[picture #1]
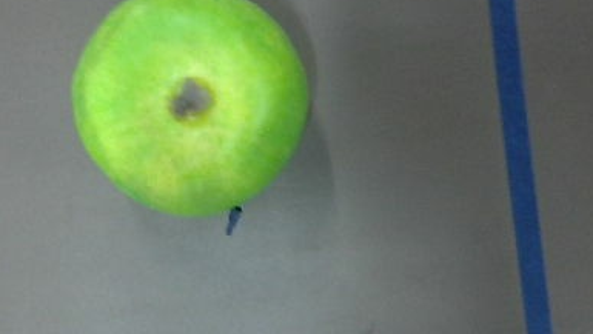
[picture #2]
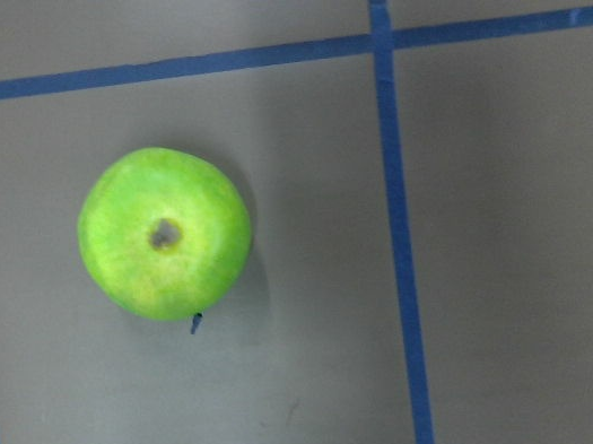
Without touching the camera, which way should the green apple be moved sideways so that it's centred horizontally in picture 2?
right
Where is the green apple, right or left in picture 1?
left
